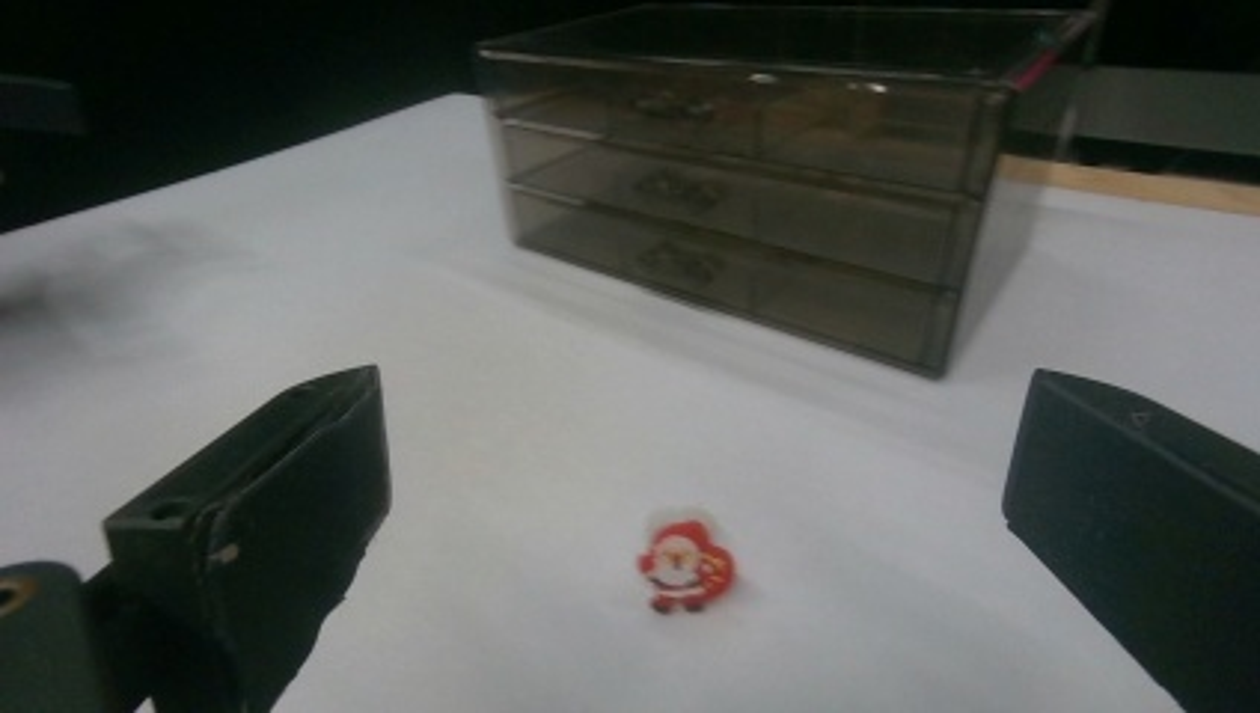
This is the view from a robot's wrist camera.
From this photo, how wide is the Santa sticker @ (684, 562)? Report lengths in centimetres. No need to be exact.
2cm
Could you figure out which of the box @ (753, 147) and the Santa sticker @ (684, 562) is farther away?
It would be the box.
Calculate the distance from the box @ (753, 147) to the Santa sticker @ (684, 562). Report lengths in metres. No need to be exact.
Close to 0.15m.
